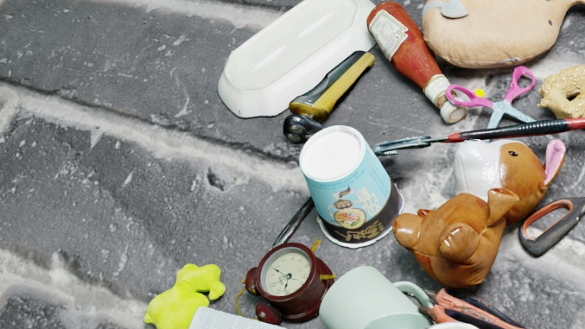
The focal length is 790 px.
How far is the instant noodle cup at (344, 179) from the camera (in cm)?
92.8
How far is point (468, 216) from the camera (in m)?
0.799
